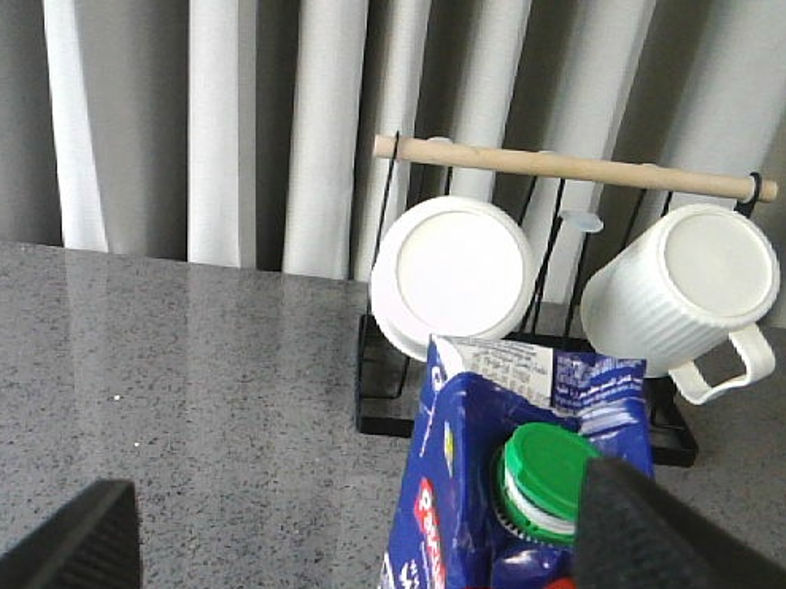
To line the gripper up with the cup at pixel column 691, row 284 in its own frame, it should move 17.4 centimeters right and 5.7 centimeters down.
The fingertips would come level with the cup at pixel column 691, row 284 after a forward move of 30.4 centimeters.
